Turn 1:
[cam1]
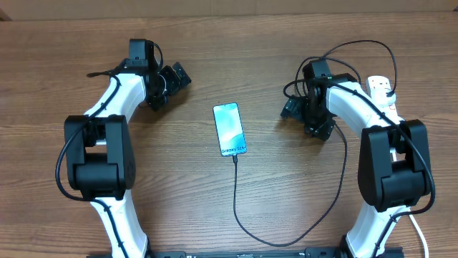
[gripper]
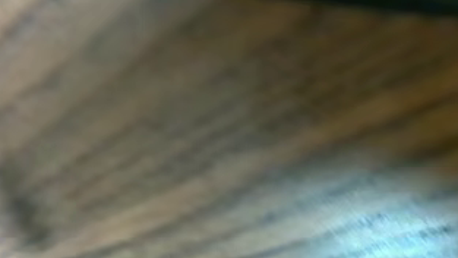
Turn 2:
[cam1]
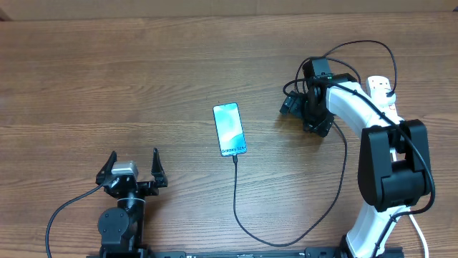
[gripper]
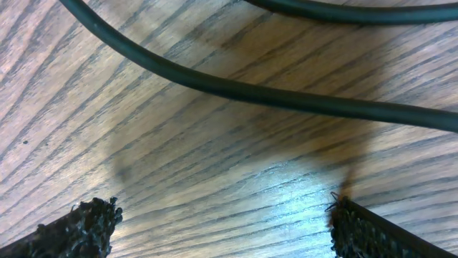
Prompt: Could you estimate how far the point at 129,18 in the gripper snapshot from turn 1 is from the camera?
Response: 8 centimeters or so.

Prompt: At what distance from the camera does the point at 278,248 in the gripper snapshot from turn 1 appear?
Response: It's 10 centimeters away.

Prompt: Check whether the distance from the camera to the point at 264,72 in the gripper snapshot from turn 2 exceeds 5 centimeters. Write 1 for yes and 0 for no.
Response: 1

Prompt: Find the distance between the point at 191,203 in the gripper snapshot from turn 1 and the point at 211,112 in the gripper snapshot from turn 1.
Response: approx 2 centimeters

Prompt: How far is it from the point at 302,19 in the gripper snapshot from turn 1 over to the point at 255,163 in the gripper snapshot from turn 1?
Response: ~3 centimeters

